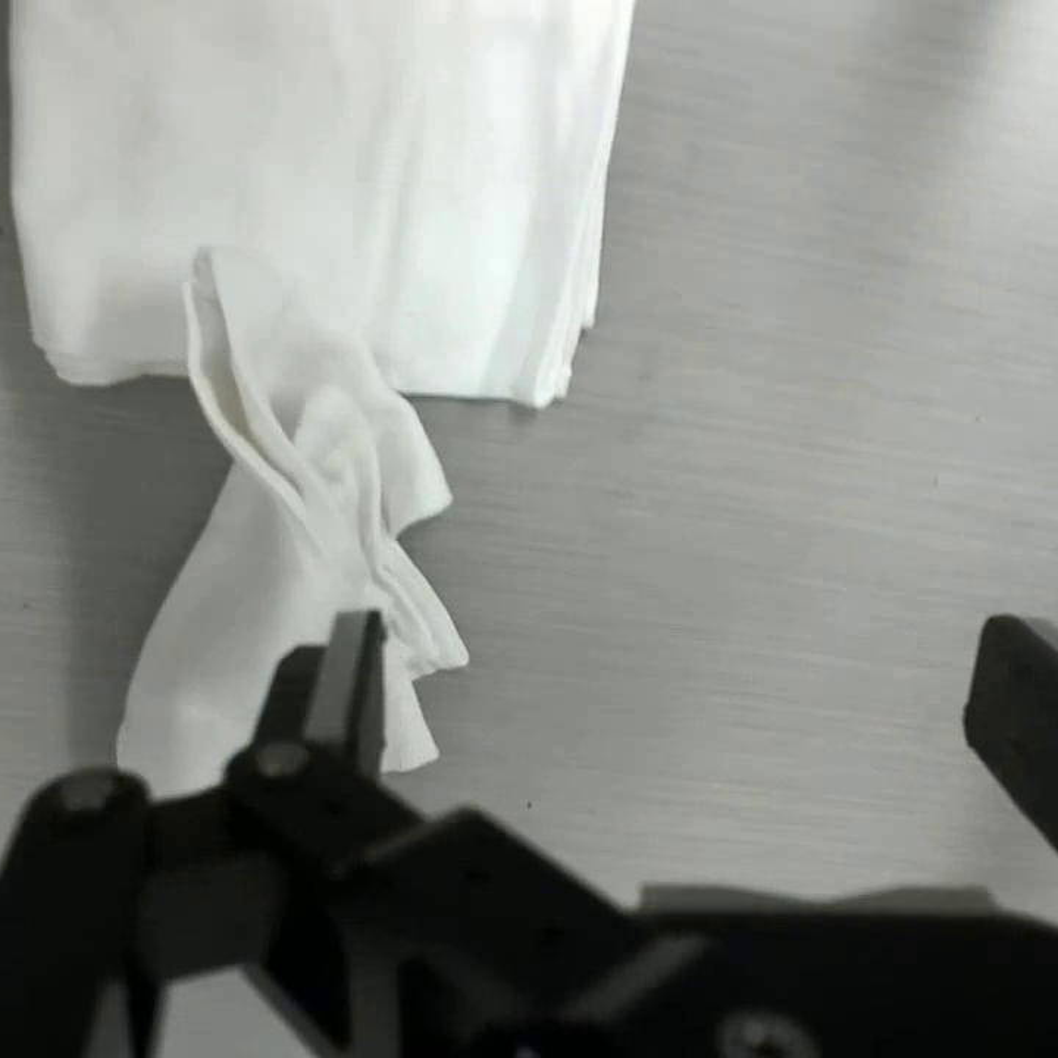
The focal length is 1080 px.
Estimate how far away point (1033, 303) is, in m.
0.412
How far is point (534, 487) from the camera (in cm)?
41.5
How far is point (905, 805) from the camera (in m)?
0.487
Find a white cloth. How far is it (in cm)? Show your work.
Pixel: (362, 137)
Edges: (13, 203), (601, 203)
Size in the image = 601 - 13 = 588 px
Physical size ≈ 19.0 cm
Distance from the camera = focal length × physical size / size in the image = 1080 × 19.0 / 588 = 34.9 cm
